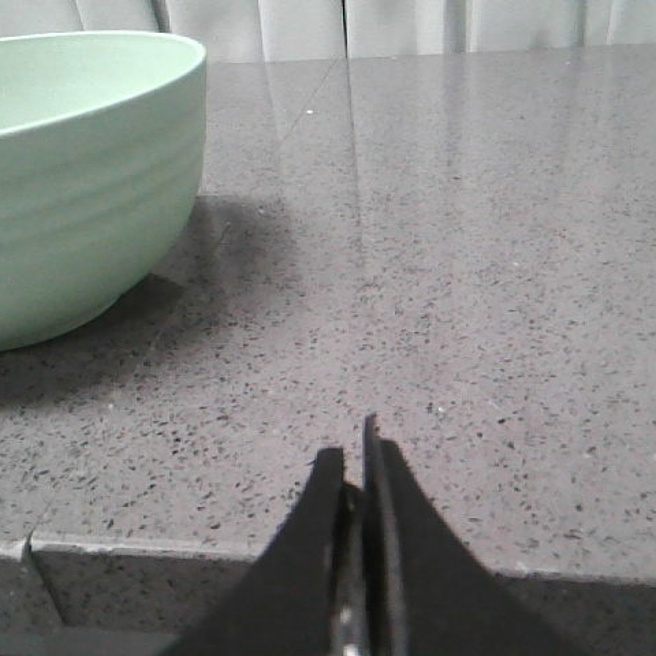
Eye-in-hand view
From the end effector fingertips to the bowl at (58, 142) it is 151 mm.
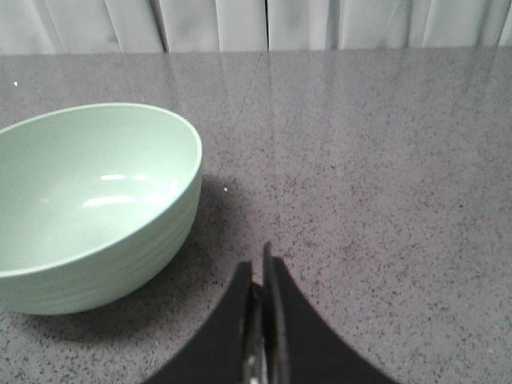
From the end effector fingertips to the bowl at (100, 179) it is 308 mm.
